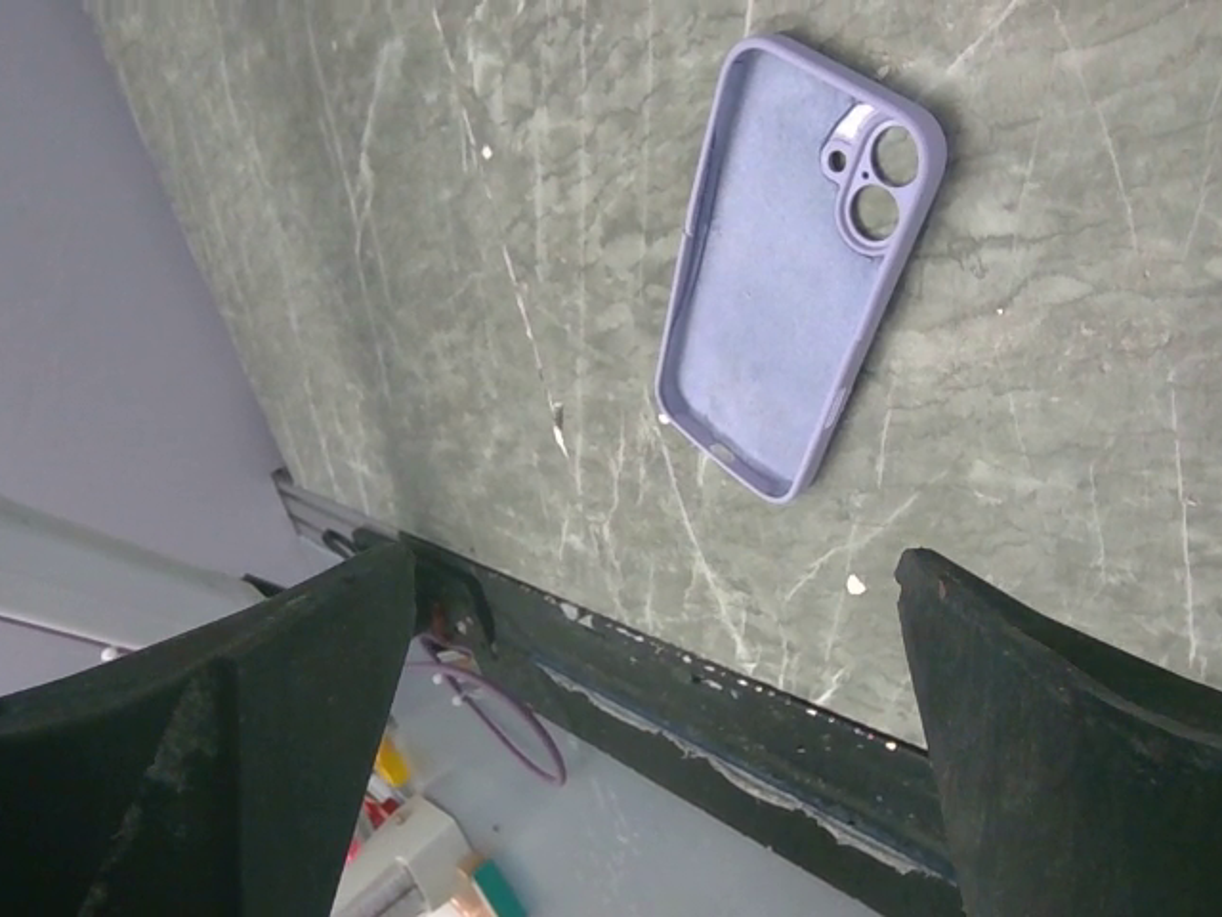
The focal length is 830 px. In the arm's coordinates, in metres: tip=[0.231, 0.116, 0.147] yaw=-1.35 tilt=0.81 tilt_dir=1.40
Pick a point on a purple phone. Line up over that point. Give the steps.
Purple phone: at (814, 199)
Spot straight below the gripper: (1011, 324)
Gap right in the image ≈ -0.067 m
Gap up in the image ≈ 0.023 m
Image right, in the arm's axes = (cos(yaw), sin(yaw)) = (cos(-1.35), sin(-1.35)) = (0.219, -0.976)
Image up, in the arm's axes = (-sin(yaw), cos(yaw)) = (0.976, 0.219)
Move = gap right · image right + gap up · image up = -0.067 · (0.219, -0.976) + 0.023 · (0.976, 0.219) = (0.008, 0.070) m
Target = tip + move = (0.231, 0.116) + (0.008, 0.070) = (0.239, 0.186) m
Length of the move = √(0.008² + 0.070²) = 0.070 m
Lined up before moving (within 0.02 m)? 0.070 ≥ 0.02, so no
